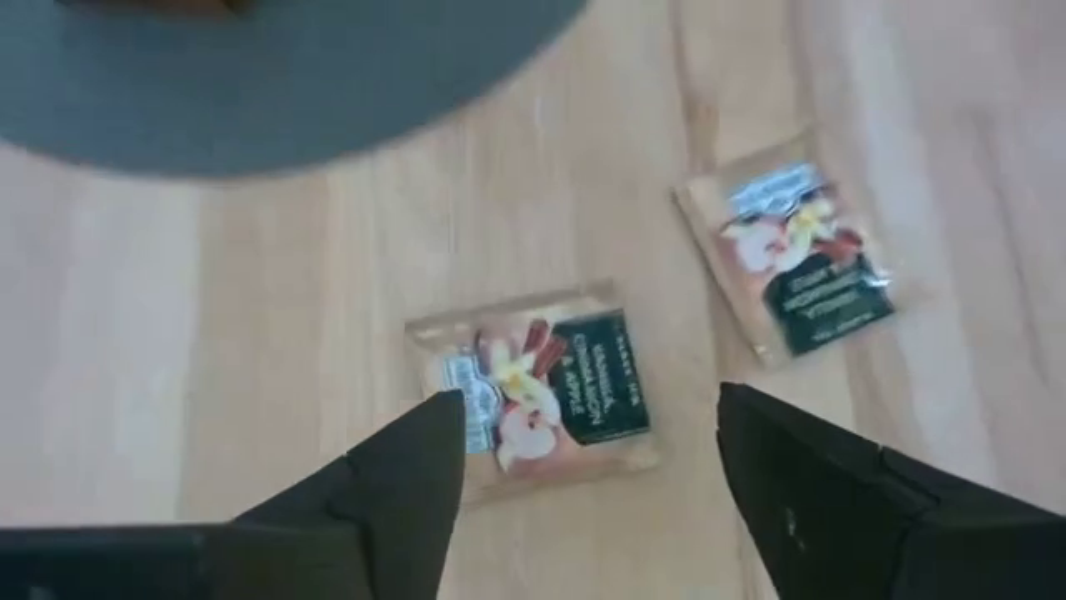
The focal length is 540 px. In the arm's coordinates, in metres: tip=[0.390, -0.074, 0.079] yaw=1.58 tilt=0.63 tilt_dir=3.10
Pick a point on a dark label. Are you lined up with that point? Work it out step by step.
Dark label: pixel (593, 382)
Where the gripper would land if it went straight down: (558, 425)
Error right in the picture ~ 0.013 m
Error up in the picture ~ 0.015 m
Picture right, in the arm's axes = (cos(yaw), sin(yaw)) = (cos(1.58), sin(1.58)) = (-0.009, 1.000)
Picture up, in the arm's axes = (-sin(yaw), cos(yaw)) = (-1.000, -0.009)
Move = error right * picture right + error up * picture up = 0.013 * (-0.009, 1.000) + 0.015 * (-1.000, -0.009) = (-0.015, 0.013) m
Goal = tip + move = (0.390, -0.074) + (-0.015, 0.013) = (0.375, -0.061) m
Length of the move = sqrt((-0.015)**2 + 0.013**2) = 0.01985 m
Lined up (within 0.02 m)? 0.01985 < 0.02, so yes
